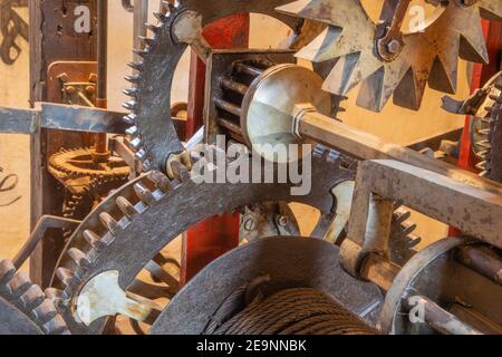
Any idea how far the metal rod @ column 441, row 318 is from the red painted beam @ column 224, row 224?
A) 6 feet B) 3 feet C) 1 foot
B
The rusty iron gear @ column 166, row 224 or the metal rod @ column 441, row 318, farther from camera?
A) the metal rod B) the rusty iron gear
B
Identify the one closer to the camera: the red painted beam @ column 224, row 224 or the coiled rope.
A) the red painted beam B) the coiled rope
B
Distance between the rusty iron gear @ column 166, row 224 and the spot at column 190, row 16 please
A) 1 foot B) 2 feet C) 5 feet
A
Which of the spot at column 58, row 121 or the spot at column 481, row 1 is the shorter distance from the camera?
A) the spot at column 58, row 121 B) the spot at column 481, row 1
B
How far is the spot at column 190, row 16 from where the picture was taken?
A) 3 feet B) 6 feet
B
If I drew a straight line from the spot at column 58, row 121 to the coiled rope @ column 290, row 315, how long would it be? I need it in feet. Round it.
2 feet
Depth of the spot at column 213, row 93 from the viewer?
A) 11 feet B) 6 feet
B
